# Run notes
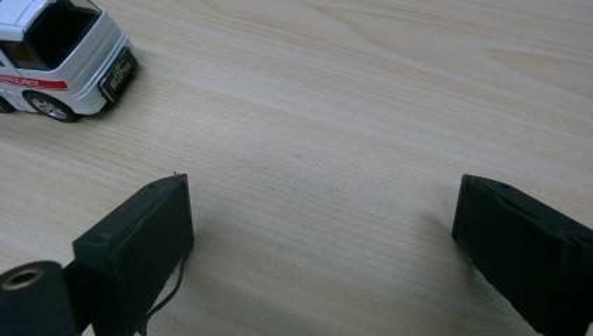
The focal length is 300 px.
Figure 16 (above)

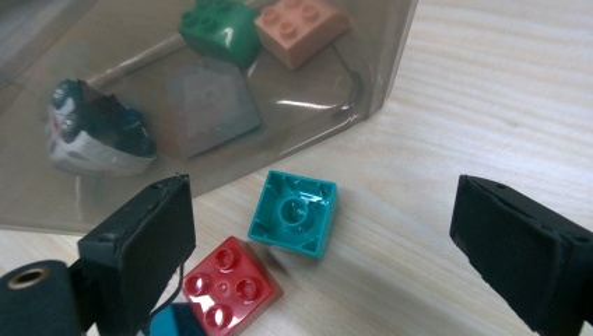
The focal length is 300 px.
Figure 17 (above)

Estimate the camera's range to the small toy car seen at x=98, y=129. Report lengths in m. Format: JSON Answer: {"answer_m": 0.149}
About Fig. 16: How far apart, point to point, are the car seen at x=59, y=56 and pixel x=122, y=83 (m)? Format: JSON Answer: {"answer_m": 0.024}
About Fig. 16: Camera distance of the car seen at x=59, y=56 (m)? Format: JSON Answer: {"answer_m": 0.102}
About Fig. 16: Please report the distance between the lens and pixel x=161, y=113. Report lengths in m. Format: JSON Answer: {"answer_m": 0.125}
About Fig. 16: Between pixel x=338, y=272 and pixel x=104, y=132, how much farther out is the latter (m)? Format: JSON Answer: {"answer_m": 0.024}
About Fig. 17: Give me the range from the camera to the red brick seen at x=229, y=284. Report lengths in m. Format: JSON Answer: {"answer_m": 0.127}
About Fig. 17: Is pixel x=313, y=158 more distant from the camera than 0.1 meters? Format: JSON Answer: {"answer": true}
